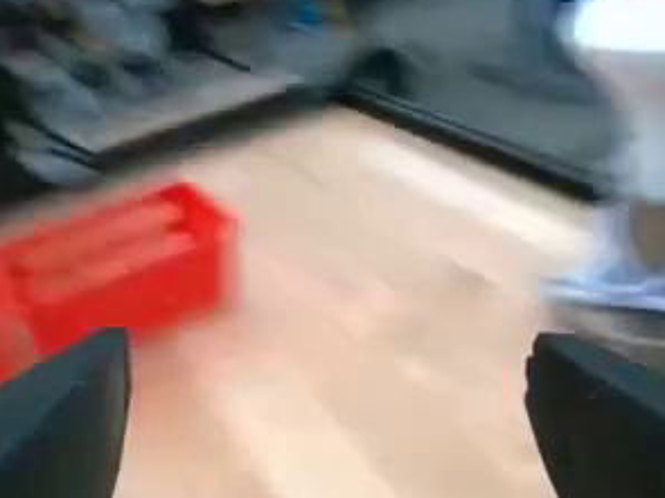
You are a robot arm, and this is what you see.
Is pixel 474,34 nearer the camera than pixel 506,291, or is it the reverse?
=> Pixel 506,291.
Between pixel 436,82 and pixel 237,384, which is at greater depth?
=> Pixel 436,82.
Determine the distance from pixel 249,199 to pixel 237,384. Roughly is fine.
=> 23 centimeters.
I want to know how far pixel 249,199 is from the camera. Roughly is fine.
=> 60 centimeters.
